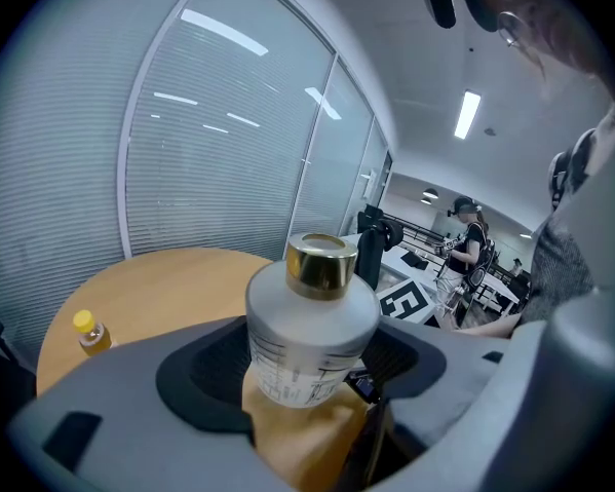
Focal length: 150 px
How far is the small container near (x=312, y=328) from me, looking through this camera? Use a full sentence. The camera is separated from the small container near (x=312, y=328) by 2.1 in.
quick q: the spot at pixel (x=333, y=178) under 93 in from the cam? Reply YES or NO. YES
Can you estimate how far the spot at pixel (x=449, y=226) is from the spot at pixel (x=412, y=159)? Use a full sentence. distance from the spot at pixel (x=412, y=159) to the spot at pixel (x=449, y=226) is roughly 116.9 in
